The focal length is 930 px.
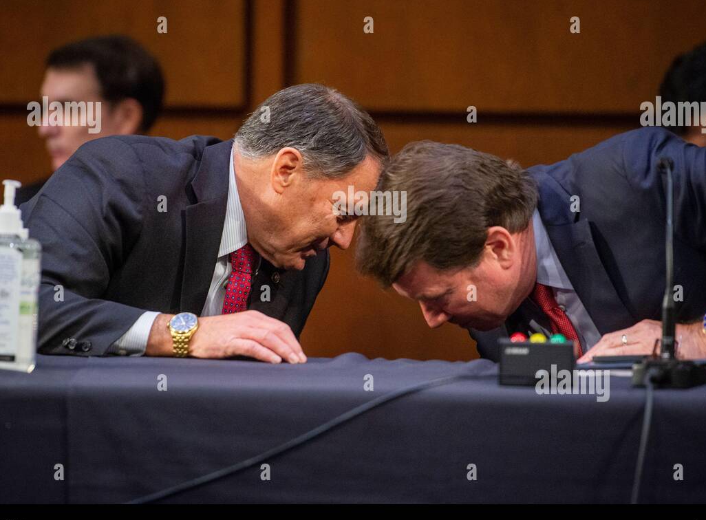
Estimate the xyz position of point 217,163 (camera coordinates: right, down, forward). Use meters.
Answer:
(-0.31, -0.22, 2.12)

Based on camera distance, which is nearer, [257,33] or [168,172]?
[168,172]

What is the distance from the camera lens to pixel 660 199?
6.22 ft

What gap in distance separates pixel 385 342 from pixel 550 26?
1.30 meters

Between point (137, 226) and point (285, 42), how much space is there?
1.62 m

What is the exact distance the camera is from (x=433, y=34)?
131 inches

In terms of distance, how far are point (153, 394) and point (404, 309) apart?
2.26 metres

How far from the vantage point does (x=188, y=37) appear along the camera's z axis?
3411 mm

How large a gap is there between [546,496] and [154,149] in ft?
4.15

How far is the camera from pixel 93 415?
1260mm

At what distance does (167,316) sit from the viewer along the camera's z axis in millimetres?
1700

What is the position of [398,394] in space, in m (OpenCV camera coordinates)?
(0.06, 0.18, 1.23)

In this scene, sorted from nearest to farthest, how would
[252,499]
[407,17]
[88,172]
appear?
[252,499]
[88,172]
[407,17]

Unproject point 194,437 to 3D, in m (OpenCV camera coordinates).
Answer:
(-0.21, 0.24, 1.25)

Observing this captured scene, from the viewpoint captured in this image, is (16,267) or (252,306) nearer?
(16,267)

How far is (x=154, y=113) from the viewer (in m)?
3.36

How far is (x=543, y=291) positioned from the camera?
2.01 metres

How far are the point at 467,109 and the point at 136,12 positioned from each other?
4.17ft

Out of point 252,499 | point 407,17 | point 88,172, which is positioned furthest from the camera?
point 407,17

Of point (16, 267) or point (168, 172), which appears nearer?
point (16, 267)

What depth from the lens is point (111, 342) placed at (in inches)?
64.6

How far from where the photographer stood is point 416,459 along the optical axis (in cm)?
123
